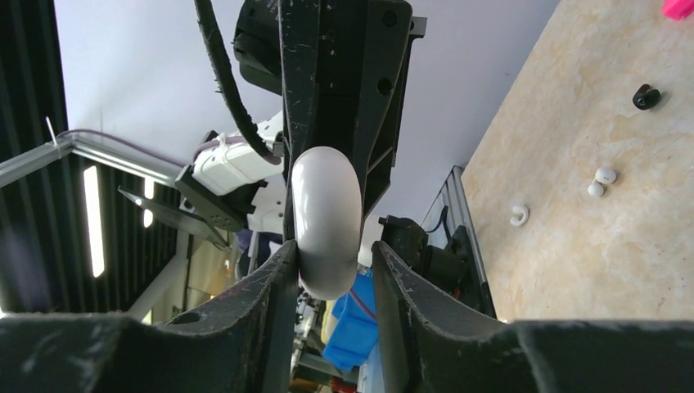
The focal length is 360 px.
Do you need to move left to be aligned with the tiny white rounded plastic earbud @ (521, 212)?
Nope
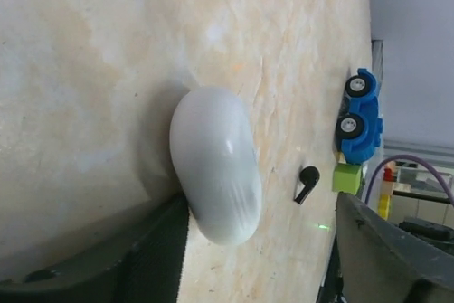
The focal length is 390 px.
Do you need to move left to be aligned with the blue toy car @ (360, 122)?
Nope
